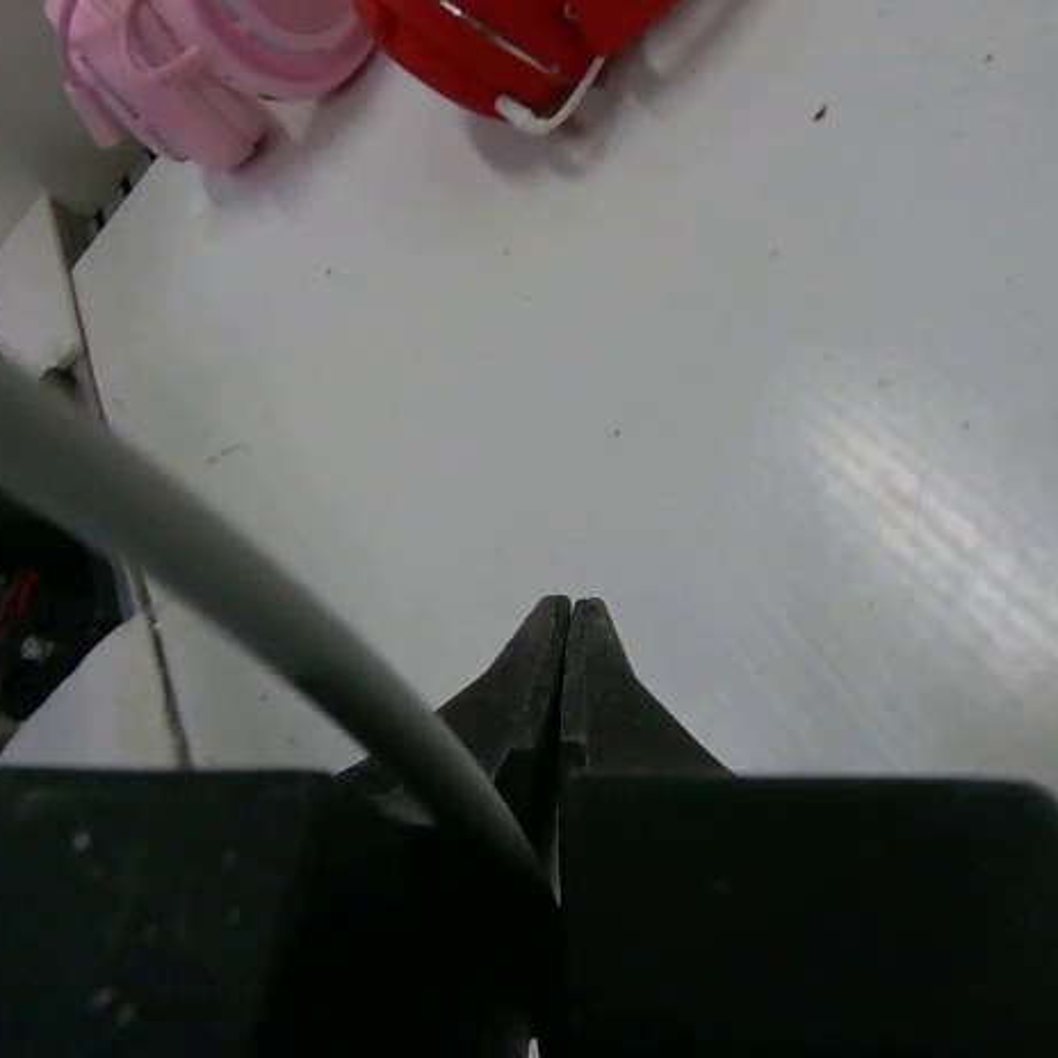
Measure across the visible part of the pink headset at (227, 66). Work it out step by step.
True span ≈ 12.7 cm
Edge pixels: (62, 66), (359, 66)
Span in the image = 359 - 62 = 297 px
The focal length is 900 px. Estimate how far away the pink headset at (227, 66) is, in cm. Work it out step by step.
Depth = focal length · true span / span in the image = 900 · 12.7 / 297 = 38.5 cm
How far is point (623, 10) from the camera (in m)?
0.282
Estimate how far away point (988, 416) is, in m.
0.203
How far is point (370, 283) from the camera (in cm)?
36.0
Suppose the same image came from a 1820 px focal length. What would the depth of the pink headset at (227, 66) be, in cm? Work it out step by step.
Depth = focal length · true span / span in the image = 1820 · 12.7 / 297 = 77.8 cm
